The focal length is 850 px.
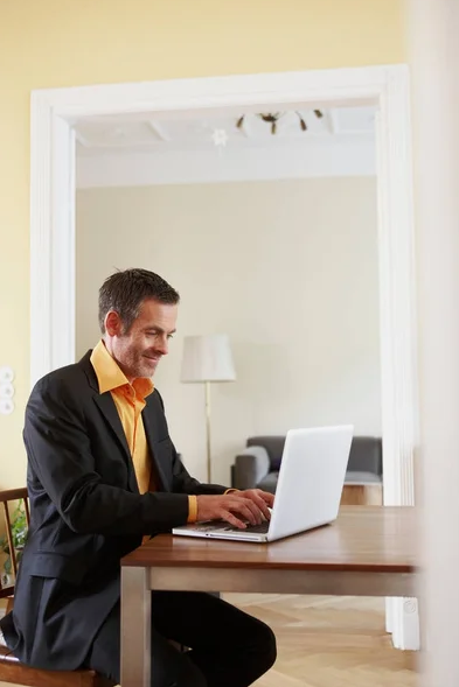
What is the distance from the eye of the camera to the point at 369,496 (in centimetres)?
628

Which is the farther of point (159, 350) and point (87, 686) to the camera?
point (159, 350)

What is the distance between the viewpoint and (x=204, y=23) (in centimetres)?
411

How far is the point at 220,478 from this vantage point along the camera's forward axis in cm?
761

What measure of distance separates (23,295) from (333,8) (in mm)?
2015

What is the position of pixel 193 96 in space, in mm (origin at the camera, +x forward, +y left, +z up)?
(4044, 172, 1178)

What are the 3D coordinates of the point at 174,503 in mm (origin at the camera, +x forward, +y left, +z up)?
(1895, 122, -356)

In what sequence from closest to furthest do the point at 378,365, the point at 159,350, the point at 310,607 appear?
the point at 159,350 < the point at 310,607 < the point at 378,365

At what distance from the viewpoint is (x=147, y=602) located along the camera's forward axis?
5.36 feet

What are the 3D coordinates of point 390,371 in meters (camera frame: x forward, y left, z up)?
(3.86, -0.73, -0.13)

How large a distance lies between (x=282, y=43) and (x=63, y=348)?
179 cm

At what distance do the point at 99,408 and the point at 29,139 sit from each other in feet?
8.26

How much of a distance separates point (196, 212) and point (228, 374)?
1.73 meters

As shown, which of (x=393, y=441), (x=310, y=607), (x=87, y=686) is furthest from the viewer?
(x=310, y=607)

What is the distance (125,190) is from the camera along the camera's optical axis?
313 inches

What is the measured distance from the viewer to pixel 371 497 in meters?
6.30

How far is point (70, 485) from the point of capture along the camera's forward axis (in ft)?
6.10

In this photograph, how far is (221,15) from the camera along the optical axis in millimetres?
4094

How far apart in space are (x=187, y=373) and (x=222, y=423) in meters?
0.86

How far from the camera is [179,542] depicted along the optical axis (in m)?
1.79

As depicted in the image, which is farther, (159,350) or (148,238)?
(148,238)

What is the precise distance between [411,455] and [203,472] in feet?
13.3

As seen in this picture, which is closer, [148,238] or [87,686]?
[87,686]
